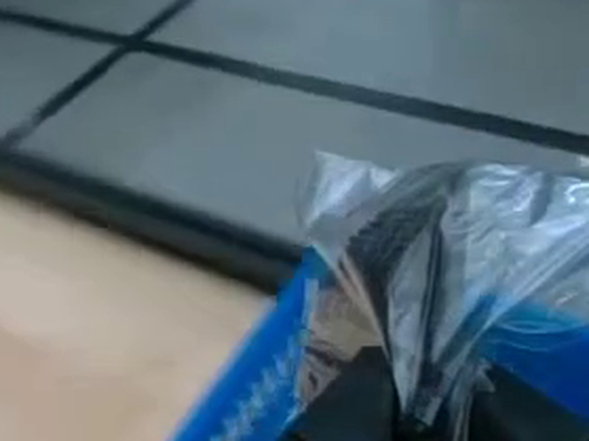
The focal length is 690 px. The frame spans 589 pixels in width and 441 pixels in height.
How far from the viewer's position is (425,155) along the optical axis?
1553mm

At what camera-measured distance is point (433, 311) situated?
3.93 inches

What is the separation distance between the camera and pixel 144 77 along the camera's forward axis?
6.513ft

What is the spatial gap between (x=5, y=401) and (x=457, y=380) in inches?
9.89

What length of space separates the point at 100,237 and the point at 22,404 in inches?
3.75

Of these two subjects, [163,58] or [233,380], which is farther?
[163,58]

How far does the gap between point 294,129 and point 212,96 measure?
0.293 m

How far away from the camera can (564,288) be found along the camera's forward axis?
0.104m

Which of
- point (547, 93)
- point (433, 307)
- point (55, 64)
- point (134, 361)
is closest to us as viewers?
point (433, 307)

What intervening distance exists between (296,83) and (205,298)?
158.3cm

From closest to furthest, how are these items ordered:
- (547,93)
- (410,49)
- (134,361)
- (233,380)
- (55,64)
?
1. (233,380)
2. (134,361)
3. (547,93)
4. (410,49)
5. (55,64)

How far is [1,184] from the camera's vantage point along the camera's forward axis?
391mm

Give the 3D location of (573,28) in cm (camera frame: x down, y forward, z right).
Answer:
(-50.4, 177.6, 73.4)

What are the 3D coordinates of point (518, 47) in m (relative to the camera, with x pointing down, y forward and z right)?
(-0.448, 1.763, 0.582)

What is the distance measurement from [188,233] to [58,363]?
0.081 meters

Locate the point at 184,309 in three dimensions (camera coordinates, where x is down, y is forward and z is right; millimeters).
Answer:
(40, 312, -49)

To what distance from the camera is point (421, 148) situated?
1572 millimetres

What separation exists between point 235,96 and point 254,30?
322 mm

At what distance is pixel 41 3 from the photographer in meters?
2.428

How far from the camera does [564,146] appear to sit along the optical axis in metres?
1.493

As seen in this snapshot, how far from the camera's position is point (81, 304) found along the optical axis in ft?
1.058

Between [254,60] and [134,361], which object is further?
[254,60]

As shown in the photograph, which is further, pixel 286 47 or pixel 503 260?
pixel 286 47
